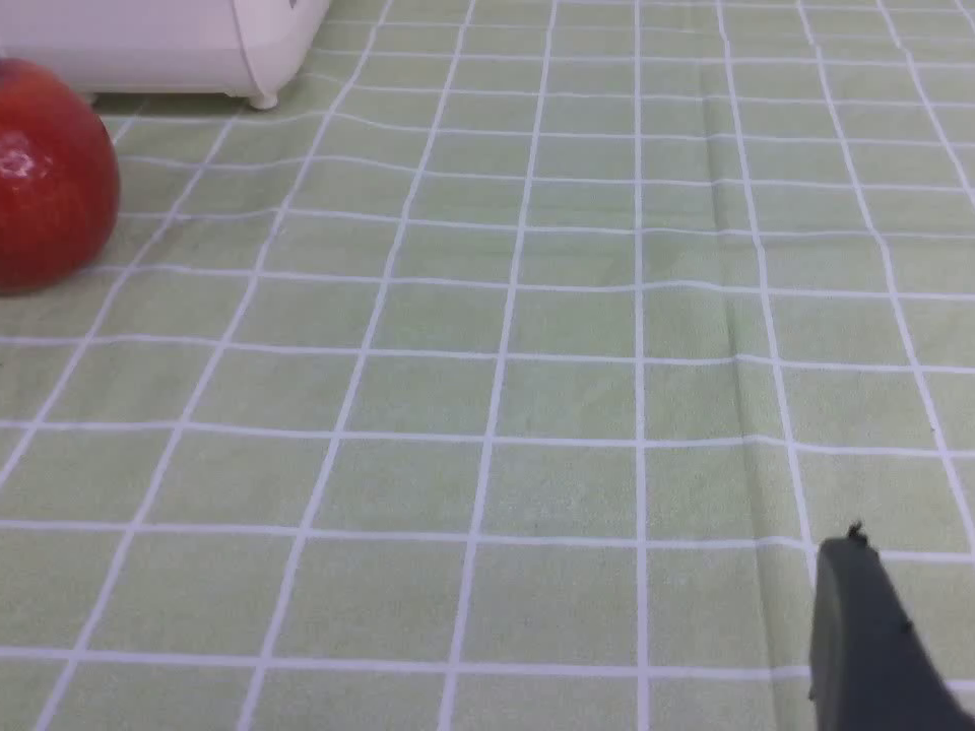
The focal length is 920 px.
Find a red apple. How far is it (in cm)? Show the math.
Pixel: (13, 174)
Edges: (21, 60), (21, 291)
Size in the image = 291 - 60 = 231 px
Actual size ≈ 7.9 cm
Distance = focal length · actual size / size in the image = 920 · 7.9 / 231 = 31.5 cm
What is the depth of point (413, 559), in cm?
25.4
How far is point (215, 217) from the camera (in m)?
0.375
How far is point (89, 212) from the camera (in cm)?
32.4
